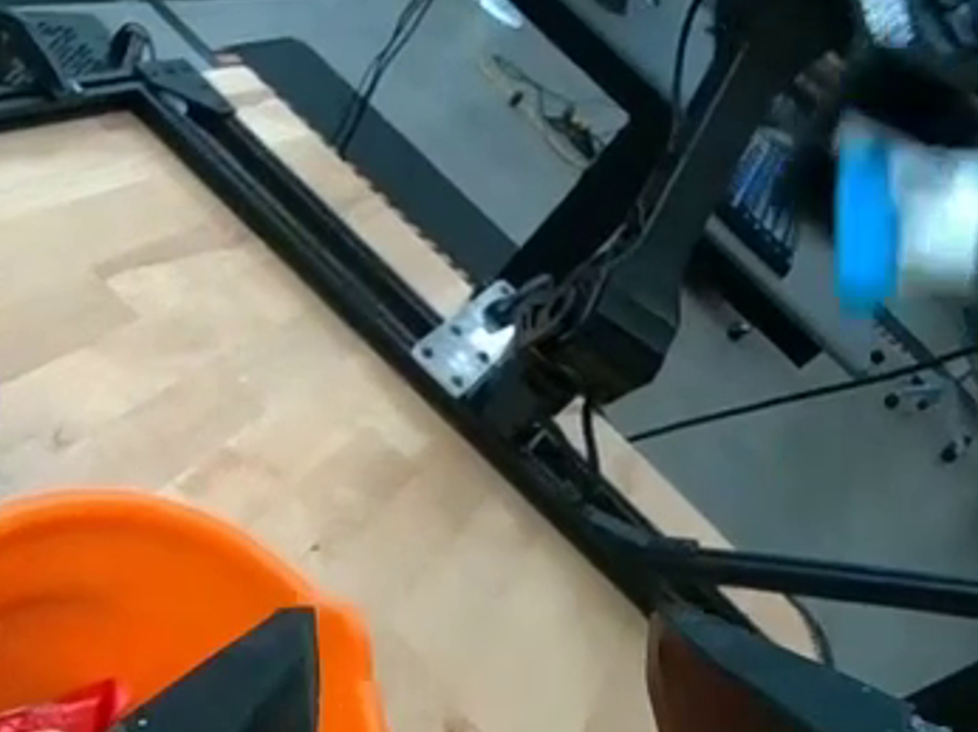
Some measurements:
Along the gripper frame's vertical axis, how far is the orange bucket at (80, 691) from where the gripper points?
14.4 cm down

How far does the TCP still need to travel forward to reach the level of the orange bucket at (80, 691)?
~22.4 cm

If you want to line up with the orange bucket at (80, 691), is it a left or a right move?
left

